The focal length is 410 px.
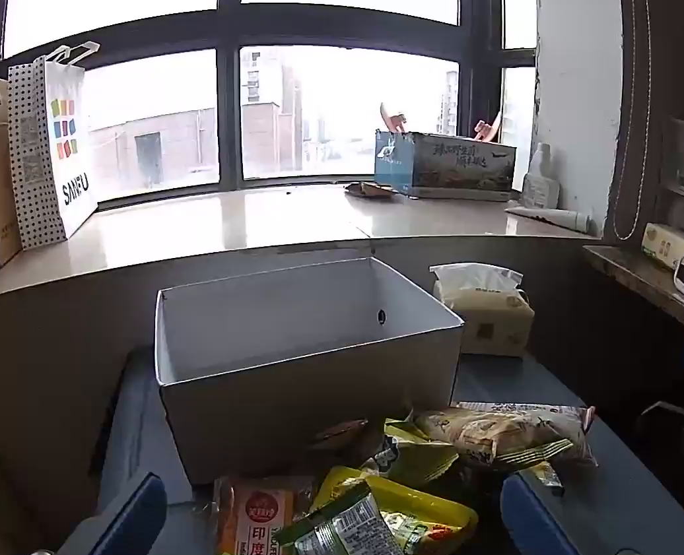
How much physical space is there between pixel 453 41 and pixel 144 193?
0.985 meters

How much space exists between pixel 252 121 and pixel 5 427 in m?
0.930

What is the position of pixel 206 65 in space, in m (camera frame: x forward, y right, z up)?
(0.941, -0.348, 0.583)

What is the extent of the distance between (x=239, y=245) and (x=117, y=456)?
1.106ft

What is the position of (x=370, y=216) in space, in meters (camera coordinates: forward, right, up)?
(0.752, 0.052, 0.115)

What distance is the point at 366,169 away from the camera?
1185 millimetres

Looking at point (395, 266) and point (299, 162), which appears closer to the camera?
point (395, 266)

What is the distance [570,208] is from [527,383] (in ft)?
1.842

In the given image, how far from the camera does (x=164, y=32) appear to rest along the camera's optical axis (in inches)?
33.37

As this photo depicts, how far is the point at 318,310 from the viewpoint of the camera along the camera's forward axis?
0.545 m

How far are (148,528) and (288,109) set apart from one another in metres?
1.115

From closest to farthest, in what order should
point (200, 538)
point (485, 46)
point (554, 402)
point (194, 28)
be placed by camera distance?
point (200, 538), point (554, 402), point (194, 28), point (485, 46)

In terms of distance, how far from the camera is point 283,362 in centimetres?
31.8

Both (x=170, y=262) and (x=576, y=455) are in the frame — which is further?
(x=170, y=262)

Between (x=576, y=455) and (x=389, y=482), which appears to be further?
(x=576, y=455)

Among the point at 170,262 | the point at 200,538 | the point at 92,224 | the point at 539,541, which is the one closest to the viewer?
the point at 539,541

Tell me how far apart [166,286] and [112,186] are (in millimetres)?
633

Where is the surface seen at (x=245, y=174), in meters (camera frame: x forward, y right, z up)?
(1.086, -0.263, 0.293)

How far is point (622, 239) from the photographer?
755 mm

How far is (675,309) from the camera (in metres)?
0.521

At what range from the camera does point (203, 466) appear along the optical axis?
1.052 ft

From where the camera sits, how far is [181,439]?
0.303 meters

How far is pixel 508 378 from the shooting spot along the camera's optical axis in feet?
1.635
